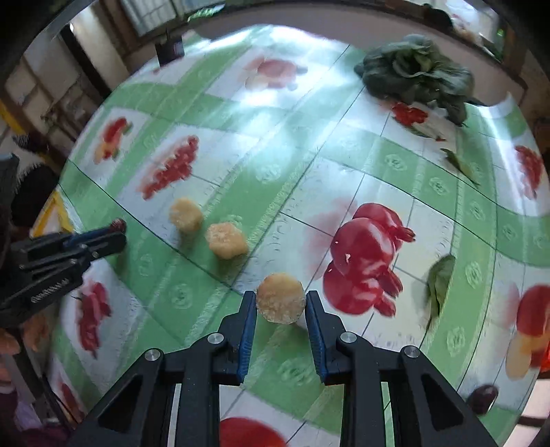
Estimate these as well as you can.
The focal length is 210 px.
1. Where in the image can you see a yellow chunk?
(280,303)
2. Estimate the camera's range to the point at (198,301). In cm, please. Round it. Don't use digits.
fifteen centimetres
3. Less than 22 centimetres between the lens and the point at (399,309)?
yes
